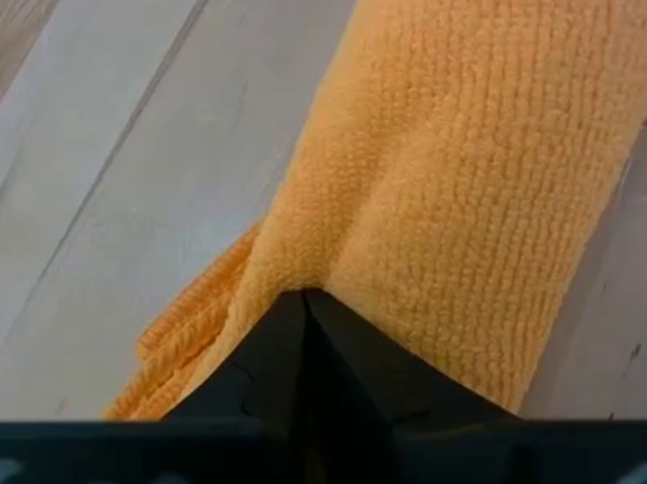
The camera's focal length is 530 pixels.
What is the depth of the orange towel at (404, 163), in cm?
9.4
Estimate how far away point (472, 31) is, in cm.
9.4
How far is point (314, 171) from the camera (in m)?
0.102
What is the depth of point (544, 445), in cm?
3.5
